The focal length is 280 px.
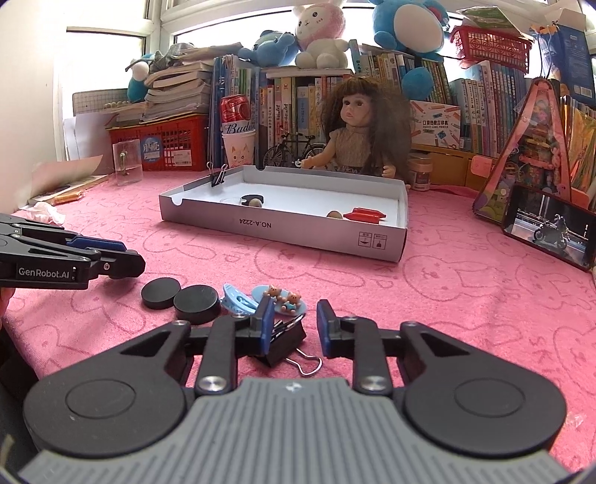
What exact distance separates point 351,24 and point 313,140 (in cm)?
37.9

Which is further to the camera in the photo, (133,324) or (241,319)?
(133,324)

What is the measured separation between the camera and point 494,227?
0.348m

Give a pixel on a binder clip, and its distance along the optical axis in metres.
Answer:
(284, 344), 0.151 metres

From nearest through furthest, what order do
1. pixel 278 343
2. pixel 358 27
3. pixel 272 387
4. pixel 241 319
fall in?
pixel 272 387 → pixel 241 319 → pixel 278 343 → pixel 358 27

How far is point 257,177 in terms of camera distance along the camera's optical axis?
52.2cm

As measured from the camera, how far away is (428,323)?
0.177m

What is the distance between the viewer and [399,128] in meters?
0.454

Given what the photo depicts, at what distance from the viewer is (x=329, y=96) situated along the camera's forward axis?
0.511 meters

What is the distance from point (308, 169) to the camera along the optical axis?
486 millimetres

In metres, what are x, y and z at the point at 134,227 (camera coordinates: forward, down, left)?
(0.327, -0.014, 0.214)

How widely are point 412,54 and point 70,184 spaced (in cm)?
94.2

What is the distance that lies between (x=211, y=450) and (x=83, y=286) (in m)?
0.151

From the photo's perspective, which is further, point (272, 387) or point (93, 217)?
point (93, 217)

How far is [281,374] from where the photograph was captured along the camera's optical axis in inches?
5.62

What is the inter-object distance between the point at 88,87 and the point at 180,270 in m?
0.849

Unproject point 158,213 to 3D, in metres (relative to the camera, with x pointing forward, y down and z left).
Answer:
(0.375, -0.036, 0.201)

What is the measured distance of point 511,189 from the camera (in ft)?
1.046
